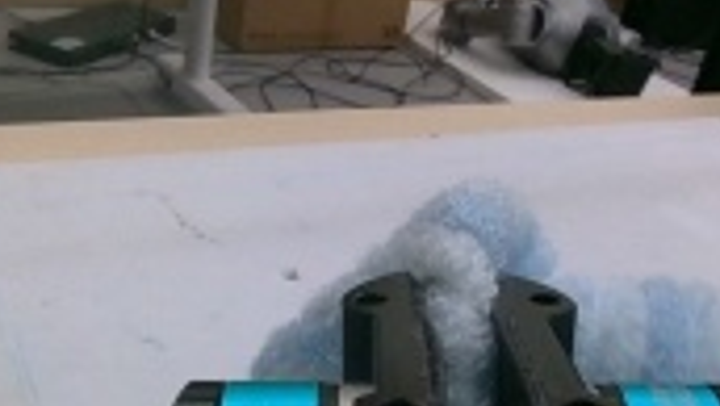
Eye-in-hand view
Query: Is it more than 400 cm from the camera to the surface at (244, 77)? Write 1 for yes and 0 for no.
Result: 0
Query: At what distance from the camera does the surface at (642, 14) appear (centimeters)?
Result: 300.6 cm
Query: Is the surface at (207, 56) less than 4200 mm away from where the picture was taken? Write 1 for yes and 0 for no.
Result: 1
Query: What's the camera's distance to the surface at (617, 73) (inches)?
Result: 95.6 in
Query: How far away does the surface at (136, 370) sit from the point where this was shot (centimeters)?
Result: 23.9 cm
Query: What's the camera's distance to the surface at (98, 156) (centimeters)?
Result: 34.7 cm
